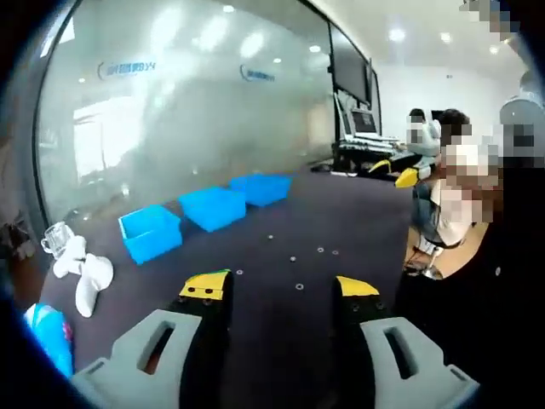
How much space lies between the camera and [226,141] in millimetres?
740

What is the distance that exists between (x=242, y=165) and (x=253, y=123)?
8.58 inches

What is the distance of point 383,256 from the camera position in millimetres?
246

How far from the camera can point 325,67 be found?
117.5 cm

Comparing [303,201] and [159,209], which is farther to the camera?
[303,201]

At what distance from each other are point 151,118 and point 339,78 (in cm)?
79.0

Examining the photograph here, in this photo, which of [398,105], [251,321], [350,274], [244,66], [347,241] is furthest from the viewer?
[398,105]

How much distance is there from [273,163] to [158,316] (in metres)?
0.96

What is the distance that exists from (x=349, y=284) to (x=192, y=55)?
0.85 meters

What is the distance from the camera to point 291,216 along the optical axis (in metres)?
0.42

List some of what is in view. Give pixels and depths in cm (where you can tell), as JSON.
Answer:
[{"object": "glass wall", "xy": [186, 111]}, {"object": "dark desk", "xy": [341, 213], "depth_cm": 41.1}, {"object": "clear glass mug", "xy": [55, 239]}, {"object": "blue packet", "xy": [48, 333]}]

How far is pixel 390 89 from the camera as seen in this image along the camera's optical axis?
8.445ft

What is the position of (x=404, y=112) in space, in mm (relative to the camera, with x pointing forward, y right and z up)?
(2553, 2454, 1654)

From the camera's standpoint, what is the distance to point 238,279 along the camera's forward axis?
0.23 meters

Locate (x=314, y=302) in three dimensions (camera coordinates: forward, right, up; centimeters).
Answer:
(18.7, 4.4, -12.4)

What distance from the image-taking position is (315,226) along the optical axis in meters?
0.37

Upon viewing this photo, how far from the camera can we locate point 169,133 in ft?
1.81

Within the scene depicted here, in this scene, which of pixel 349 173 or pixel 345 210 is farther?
pixel 349 173
